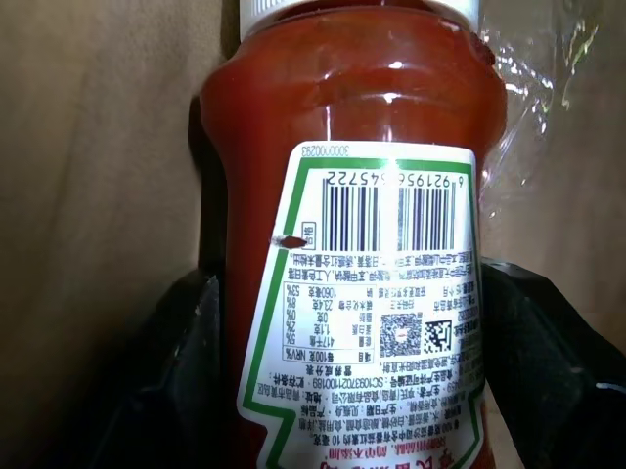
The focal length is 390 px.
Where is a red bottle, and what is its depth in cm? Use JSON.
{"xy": [352, 195], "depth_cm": 6.6}
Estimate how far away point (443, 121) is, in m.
0.069
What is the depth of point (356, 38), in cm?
6.6
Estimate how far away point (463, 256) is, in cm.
7.3
